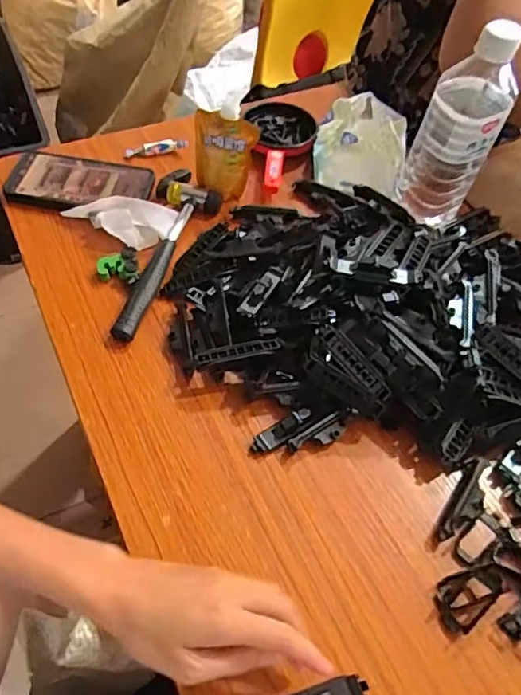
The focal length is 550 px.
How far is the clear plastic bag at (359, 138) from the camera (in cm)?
64.2
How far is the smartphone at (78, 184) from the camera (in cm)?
63.1
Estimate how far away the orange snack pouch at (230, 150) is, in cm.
60.9
